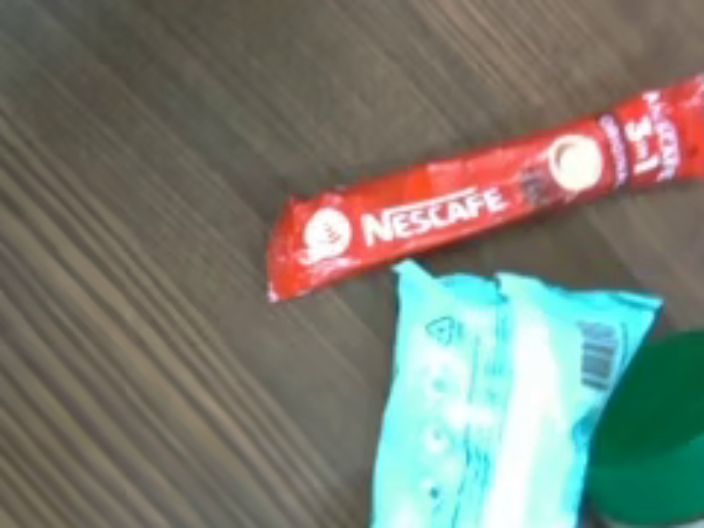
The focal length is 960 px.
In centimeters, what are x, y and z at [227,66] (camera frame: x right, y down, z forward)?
(-4.1, -6.4, 31.0)

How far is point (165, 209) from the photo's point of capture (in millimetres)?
308

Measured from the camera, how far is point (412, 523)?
31.8 centimetres

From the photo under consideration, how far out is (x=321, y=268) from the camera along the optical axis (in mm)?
314

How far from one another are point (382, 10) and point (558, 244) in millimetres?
100

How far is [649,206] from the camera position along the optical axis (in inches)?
14.11

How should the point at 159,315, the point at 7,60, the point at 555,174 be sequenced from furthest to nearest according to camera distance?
the point at 555,174
the point at 159,315
the point at 7,60

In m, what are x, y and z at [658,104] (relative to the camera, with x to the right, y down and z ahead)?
(0.096, -0.051, 0.344)

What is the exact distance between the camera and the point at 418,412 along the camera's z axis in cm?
31.7

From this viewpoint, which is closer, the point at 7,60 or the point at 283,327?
the point at 7,60

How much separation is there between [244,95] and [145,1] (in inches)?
1.72

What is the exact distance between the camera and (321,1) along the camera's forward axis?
318 mm

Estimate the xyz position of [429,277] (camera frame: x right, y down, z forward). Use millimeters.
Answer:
(23, 5, 318)

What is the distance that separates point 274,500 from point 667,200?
17.0cm

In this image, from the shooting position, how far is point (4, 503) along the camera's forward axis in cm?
29.9

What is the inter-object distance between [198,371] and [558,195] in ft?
0.428

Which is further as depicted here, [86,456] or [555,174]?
[555,174]

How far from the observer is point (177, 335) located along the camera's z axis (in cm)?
31.2

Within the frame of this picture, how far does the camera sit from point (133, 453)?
311 millimetres

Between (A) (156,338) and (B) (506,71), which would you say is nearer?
(A) (156,338)

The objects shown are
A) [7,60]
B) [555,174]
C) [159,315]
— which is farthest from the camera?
[555,174]

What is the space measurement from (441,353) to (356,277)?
0.039m

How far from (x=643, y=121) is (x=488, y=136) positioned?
4.9cm
